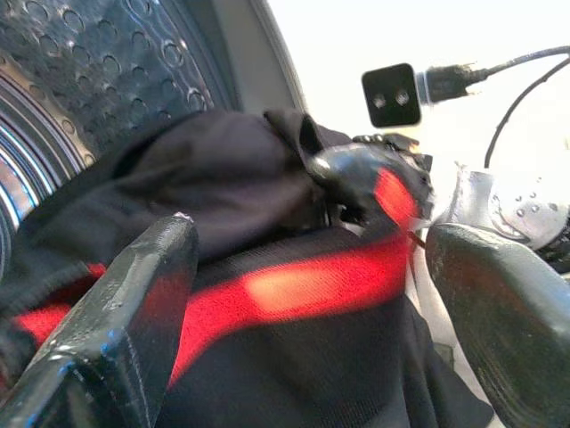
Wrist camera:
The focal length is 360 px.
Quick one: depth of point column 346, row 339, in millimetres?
134 millimetres

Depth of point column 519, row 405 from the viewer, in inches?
2.6 inches

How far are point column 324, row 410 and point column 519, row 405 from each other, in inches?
3.2 inches

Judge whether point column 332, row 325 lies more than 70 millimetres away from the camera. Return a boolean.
true

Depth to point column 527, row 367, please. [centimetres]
6.2 centimetres

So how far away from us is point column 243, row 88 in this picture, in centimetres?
32.7 centimetres

